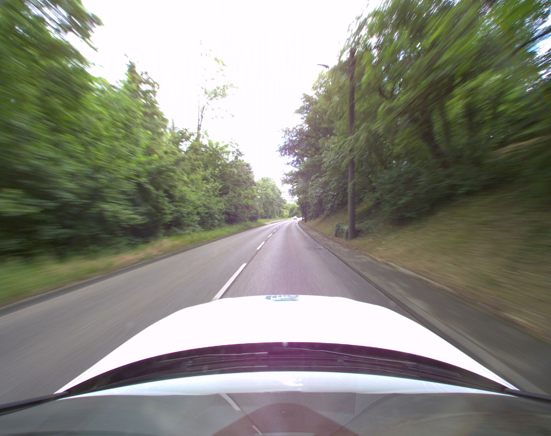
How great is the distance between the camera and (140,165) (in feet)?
28.4

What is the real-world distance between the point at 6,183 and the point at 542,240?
12.1 meters

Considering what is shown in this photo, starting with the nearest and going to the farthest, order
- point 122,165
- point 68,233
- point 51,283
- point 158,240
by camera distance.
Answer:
1. point 51,283
2. point 68,233
3. point 122,165
4. point 158,240

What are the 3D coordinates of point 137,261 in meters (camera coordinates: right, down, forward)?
(-4.71, 1.45, 6.84)

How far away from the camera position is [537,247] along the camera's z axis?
387 centimetres

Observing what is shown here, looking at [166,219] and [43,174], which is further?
[166,219]

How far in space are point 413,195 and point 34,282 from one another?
10.7 m

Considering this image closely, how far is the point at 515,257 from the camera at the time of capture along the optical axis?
3997mm

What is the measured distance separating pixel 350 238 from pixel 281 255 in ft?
14.5

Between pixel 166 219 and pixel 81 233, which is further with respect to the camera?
pixel 166 219

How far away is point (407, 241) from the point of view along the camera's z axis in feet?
23.3

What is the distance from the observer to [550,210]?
434 cm

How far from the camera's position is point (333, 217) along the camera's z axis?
22249 mm

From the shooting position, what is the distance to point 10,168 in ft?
16.8

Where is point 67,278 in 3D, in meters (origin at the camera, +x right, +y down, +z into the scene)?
(-4.88, 1.40, 4.75)

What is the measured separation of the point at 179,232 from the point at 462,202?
13063 millimetres

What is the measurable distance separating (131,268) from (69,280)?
1548 mm

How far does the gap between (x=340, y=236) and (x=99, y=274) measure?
450 inches

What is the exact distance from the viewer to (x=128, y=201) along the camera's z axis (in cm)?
762

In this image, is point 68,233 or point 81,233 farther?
point 81,233

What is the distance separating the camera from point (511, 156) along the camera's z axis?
7.51 metres

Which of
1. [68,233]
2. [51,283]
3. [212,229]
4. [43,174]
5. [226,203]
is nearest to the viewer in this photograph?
[51,283]

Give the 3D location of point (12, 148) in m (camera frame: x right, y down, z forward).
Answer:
(-6.45, -1.62, 4.97)
